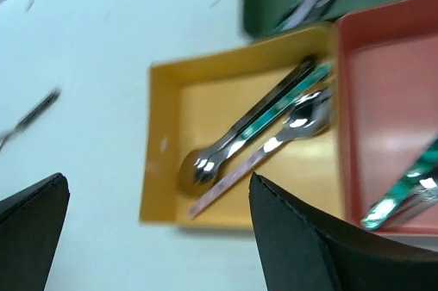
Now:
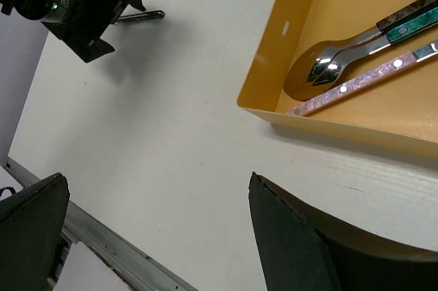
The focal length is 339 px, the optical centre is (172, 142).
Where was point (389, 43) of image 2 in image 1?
[242, 143]
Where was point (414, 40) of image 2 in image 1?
[257, 140]
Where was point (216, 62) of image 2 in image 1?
[117, 173]
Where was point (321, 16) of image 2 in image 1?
[190, 125]
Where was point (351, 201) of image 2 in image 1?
[253, 280]
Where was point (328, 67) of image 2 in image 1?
[206, 169]
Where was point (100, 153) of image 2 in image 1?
hidden
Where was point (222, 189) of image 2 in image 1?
out of view
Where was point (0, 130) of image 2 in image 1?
out of view
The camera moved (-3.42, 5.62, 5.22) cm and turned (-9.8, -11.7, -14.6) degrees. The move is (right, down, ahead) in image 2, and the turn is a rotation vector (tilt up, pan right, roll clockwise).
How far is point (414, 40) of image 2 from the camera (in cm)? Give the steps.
In image 1: (257, 140)
Lens distortion: small
Corrected for the turn = (257, 140) rotated by (9.8, 11.7, 14.6) degrees = (342, 112)
Parallax in x = 342 - 414 = -72 px
Pixels from centre = 342 - 172 = 170 px
Depth = (focal length × move right - pixels from centre × move ahead) / parallax = (339 × (-3.42) - 170 × 5.22) / (-72) = (-1159.38 - 887.4) / (-72) = -2046.78 / (-72) = 28.4 cm
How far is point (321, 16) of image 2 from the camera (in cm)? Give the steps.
In image 1: (190, 125)
Lens distortion: small
Corrected for the turn = (190, 125) rotated by (9.8, 11.7, 14.6) degrees = (273, 79)
Parallax in y = 79 - 16 = 63 px
Pixels from centre = 79 - 142 = -63 px
Depth = (focal length × move down - pixels from centre × move ahead) / parallax = (339 × 5.62 - (-63) × 5.22) / 63 = (1905.18 - (-328.86)) / 63 = 2234.04 / 63 = 35.5 cm
